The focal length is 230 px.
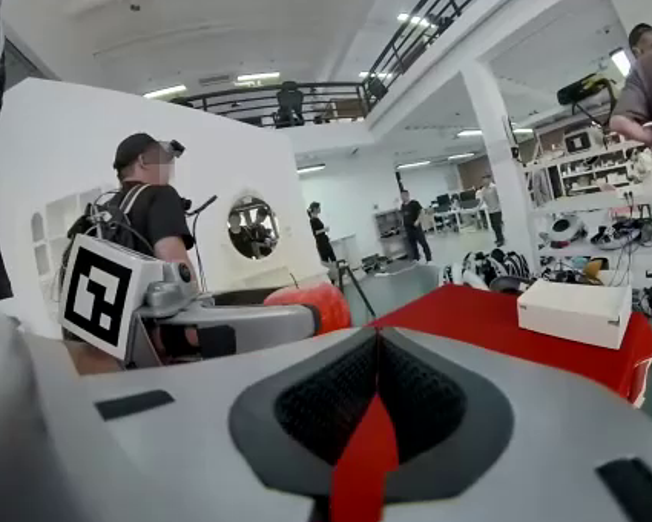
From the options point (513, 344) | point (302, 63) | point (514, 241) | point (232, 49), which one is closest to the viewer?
point (513, 344)

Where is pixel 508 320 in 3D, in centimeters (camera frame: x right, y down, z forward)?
(48.7, 18.6, 51.5)

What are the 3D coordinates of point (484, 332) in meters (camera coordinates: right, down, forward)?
(0.408, 0.210, 0.527)

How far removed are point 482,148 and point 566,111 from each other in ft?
16.147

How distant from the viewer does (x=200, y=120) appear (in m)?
1.849

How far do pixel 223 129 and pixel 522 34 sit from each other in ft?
9.570

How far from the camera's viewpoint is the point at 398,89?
257.8cm

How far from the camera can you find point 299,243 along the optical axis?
227.9 centimetres

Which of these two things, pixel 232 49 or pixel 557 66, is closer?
pixel 557 66

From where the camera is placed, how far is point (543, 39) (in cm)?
109.1

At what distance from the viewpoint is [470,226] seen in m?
5.336

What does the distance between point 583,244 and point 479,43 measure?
2.197 m

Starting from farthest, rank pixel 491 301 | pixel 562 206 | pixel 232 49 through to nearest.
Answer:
pixel 232 49 > pixel 562 206 > pixel 491 301

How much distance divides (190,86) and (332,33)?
4224mm

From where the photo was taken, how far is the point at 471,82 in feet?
5.175

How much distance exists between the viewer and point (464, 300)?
730 millimetres

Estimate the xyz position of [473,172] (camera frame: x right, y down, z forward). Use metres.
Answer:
(4.061, -2.410, 5.264)

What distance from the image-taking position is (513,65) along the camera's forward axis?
67.82 inches

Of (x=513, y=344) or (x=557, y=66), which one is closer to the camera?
(x=513, y=344)

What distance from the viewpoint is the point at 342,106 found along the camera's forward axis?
4.096 m

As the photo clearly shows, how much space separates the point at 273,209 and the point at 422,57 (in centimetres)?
246.9

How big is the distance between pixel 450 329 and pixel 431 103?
331.3cm
